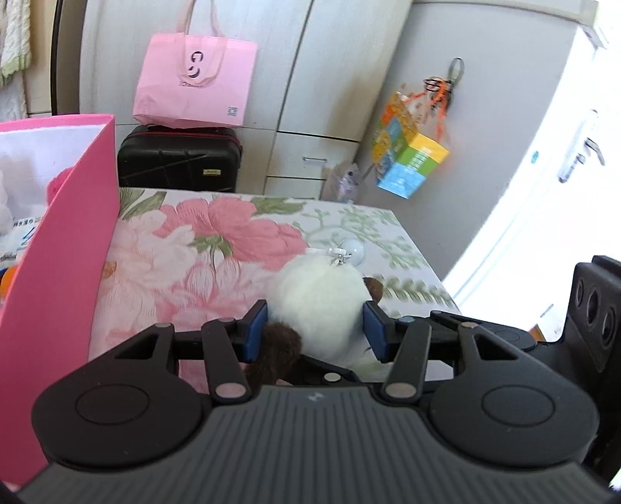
Prompt: Is the spot at x=92, y=84 more in the foreground than the spot at x=269, y=148? (Y/N)
Response: Y

Prompt: Which one's nearer, the spot at x=309, y=140 or the spot at x=292, y=426?
Response: Looks like the spot at x=292, y=426.

Prompt: Now find how far the spot at x=152, y=316 is from the spot at x=371, y=16.
Response: ~1026 mm

